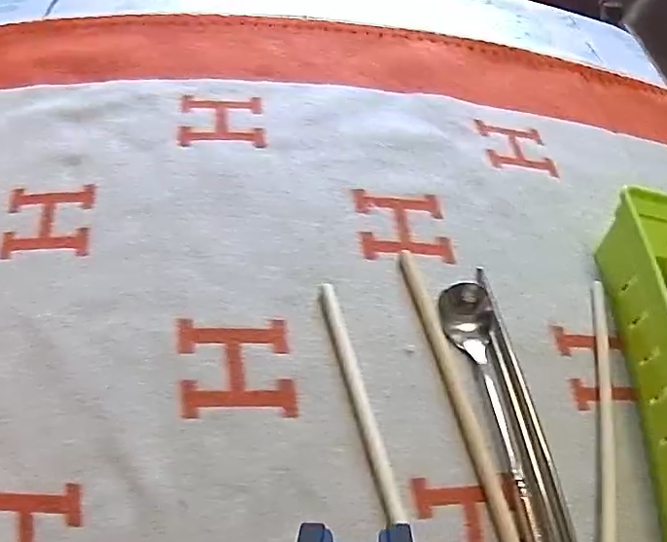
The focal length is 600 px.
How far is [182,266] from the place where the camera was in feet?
0.866

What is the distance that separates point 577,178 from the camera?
1.148 ft

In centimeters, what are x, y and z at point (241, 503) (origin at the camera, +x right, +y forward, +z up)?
(-3.5, 20.8, -8.5)

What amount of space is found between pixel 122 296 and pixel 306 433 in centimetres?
10.1

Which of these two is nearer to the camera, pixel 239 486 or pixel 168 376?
pixel 239 486

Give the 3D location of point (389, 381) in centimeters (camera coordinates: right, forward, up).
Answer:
(2.4, 24.8, -4.6)

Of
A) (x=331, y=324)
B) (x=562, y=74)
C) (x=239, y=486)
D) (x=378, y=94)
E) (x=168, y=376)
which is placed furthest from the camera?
(x=562, y=74)

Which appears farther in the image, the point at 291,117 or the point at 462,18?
the point at 462,18

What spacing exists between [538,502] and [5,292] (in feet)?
0.823

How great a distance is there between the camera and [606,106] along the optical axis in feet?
1.343

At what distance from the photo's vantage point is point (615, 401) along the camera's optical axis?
0.861 ft

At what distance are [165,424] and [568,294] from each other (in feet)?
0.679

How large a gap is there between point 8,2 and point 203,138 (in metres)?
0.244

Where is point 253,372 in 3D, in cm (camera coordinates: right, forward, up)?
(-3.3, 24.0, -4.1)

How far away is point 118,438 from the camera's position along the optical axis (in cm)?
21.4

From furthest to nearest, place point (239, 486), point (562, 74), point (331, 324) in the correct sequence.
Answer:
point (562, 74) → point (331, 324) → point (239, 486)

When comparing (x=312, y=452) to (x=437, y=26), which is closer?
(x=312, y=452)

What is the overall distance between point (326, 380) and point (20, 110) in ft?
0.786

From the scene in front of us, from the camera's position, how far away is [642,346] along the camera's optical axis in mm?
261

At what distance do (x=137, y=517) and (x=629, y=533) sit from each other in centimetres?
20.9

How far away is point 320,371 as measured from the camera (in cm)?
24.5

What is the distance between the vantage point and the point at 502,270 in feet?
0.966

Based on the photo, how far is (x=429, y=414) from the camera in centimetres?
24.2
